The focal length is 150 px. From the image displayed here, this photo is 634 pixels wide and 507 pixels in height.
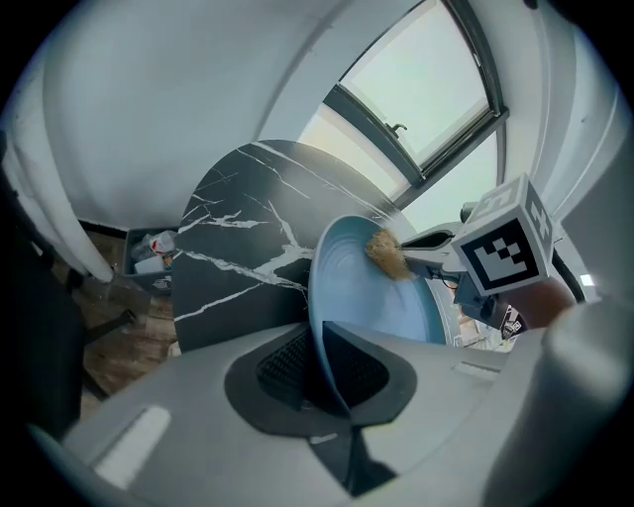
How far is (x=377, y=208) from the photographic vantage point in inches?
16.28

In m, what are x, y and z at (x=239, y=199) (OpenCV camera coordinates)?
(-0.080, -0.053, 0.139)

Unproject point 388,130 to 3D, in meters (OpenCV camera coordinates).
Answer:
(0.362, -0.612, 0.588)

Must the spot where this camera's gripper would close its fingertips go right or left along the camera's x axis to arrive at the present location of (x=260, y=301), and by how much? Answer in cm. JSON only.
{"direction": "left", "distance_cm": 4.9}

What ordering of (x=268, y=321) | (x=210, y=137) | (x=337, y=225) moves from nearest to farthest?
(x=268, y=321), (x=337, y=225), (x=210, y=137)

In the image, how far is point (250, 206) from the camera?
0.143 m

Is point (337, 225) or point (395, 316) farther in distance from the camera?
point (395, 316)

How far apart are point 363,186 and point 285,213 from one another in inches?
14.73

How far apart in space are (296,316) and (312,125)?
2.608 feet

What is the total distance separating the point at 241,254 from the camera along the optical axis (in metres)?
0.112

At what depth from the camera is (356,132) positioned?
62.1 centimetres

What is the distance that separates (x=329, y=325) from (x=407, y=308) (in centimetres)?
18.0

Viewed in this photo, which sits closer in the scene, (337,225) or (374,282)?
(337,225)

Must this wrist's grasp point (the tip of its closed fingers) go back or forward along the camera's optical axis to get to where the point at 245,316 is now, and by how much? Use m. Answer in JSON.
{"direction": "back", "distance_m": 0.020}

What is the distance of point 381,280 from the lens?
0.663 ft

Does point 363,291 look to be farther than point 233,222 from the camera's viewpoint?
Yes

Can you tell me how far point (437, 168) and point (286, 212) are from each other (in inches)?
46.42

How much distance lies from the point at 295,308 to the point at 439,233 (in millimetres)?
214

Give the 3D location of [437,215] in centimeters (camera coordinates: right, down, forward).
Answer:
(130.7, -39.1, 134.3)

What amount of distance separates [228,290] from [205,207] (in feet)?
0.257

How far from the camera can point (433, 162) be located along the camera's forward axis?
775 mm

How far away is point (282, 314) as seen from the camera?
0.107 m

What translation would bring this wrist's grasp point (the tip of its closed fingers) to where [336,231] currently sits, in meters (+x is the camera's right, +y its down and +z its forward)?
(0.014, -0.076, 0.054)

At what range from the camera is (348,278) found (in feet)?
0.536

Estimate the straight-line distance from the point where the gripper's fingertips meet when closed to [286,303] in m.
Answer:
0.034

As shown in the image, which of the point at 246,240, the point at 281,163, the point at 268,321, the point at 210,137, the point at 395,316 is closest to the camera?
the point at 268,321

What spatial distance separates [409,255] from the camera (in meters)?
0.184
